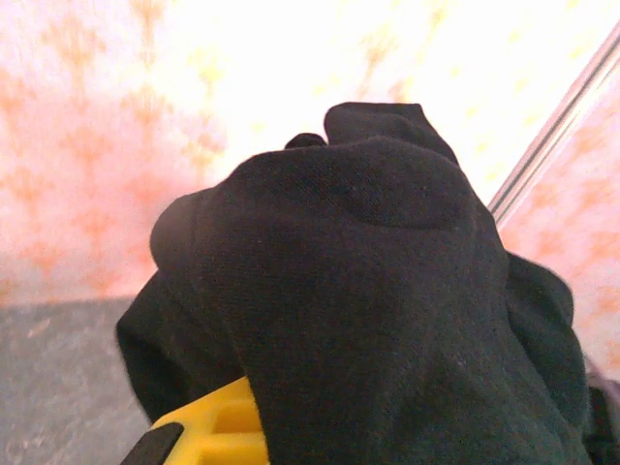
Q1. Measure the spot at pixel [404, 190] to the spot at pixel [185, 78], straight line. Answer in m. Just the number.
A1. 0.44

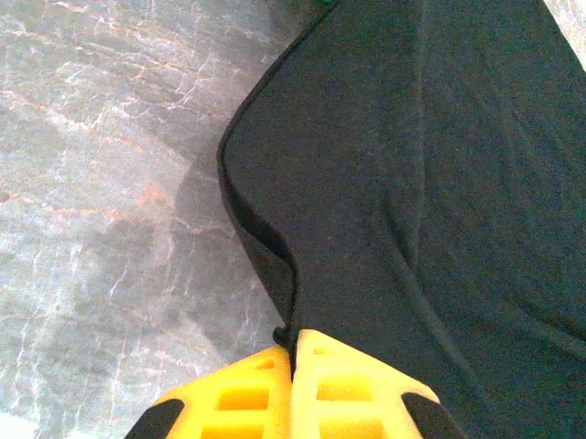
Q2. Measure the spot at pixel [200, 69] to the spot at pixel [502, 196], straight line. Answer in m. Just the number.
A2. 0.27

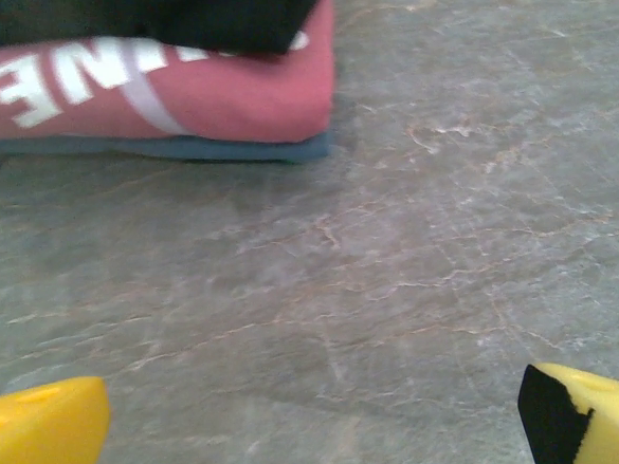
Q3. Measure the spot at pixel [386, 340] to the spot at pixel [216, 74], straight line. Answer in m. Just the number.
A3. 0.13

